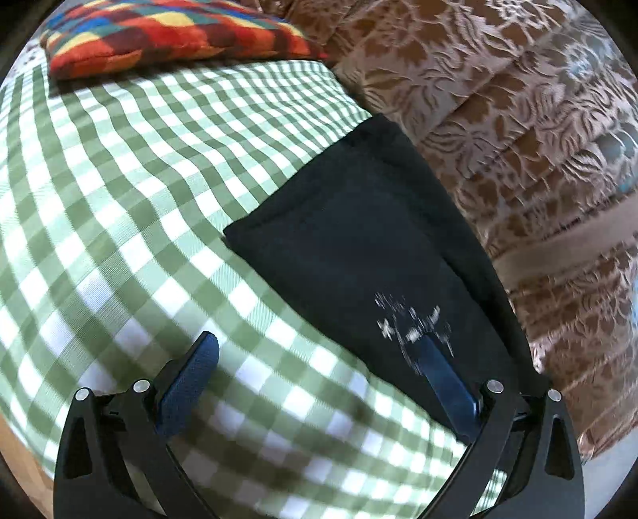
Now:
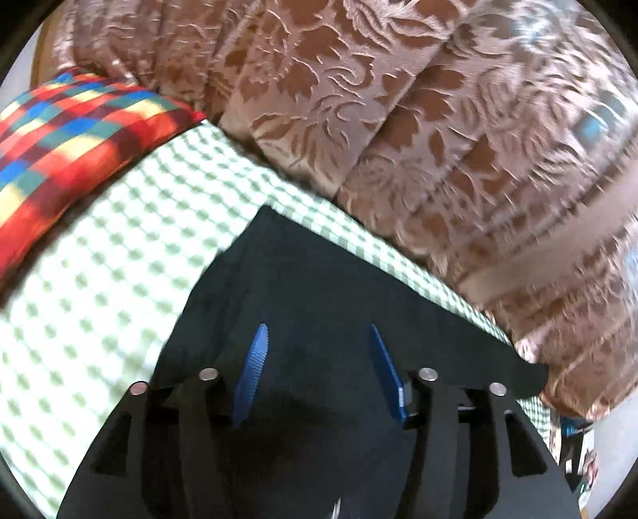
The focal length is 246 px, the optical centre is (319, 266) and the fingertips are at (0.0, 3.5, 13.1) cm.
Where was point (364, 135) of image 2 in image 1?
[450, 104]
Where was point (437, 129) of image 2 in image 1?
[501, 115]
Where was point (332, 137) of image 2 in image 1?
[427, 98]
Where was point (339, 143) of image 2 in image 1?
[431, 105]
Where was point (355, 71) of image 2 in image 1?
[453, 59]
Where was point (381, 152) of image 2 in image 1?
[458, 122]
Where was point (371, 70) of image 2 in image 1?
[464, 61]
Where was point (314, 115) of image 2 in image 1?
[418, 79]
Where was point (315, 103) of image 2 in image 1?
[421, 71]
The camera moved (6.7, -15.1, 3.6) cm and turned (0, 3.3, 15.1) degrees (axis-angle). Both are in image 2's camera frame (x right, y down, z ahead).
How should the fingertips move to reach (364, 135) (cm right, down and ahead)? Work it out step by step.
Same point in image 1: (450, 104)
Lens distortion: too large to triangulate
Depth by eye ≈ 27.8 cm
Right of the camera ≈ 5.7 cm
Down from the camera ≈ -16.8 cm
From the fingertips = (right, down, depth) - fingertips = (5.7, -16.8, 27.8) - (0.0, 3.5, 13.1) = (5.7, -20.3, 14.7) cm
Would closing now pinch that exact spot? no
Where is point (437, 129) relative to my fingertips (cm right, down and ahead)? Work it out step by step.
Same point in image 1: (501, 115)
Lens distortion: too large to triangulate
Depth by eye ≈ 23.8 cm
Right of the camera ≈ 14.3 cm
Down from the camera ≈ -16.5 cm
From the fingertips = (right, down, depth) - fingertips = (14.3, -16.5, 23.8) - (0.0, 3.5, 13.1) = (14.3, -20.0, 10.7) cm
Would closing now pinch that exact spot? no
